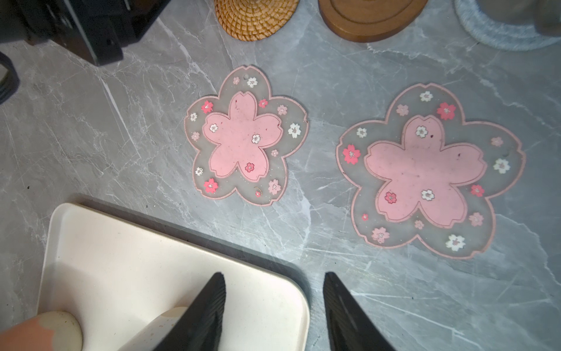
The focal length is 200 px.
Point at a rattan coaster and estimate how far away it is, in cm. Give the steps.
Location: (250, 20)
Endpoints: (218, 20), (287, 20)
Span in the image = 287 - 218 = 69 px
Physical span ~ 8.6 cm
Distance from the camera = focal length * physical span / span in the image = 200 * 8.6 / 69 = 24.9 cm
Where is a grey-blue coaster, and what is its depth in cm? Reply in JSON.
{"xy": [501, 35], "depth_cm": 17.3}
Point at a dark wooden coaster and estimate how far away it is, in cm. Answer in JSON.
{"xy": [363, 21], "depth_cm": 19.7}
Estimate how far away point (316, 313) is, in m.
0.210
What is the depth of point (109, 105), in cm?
28.5
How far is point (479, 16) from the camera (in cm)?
17.7
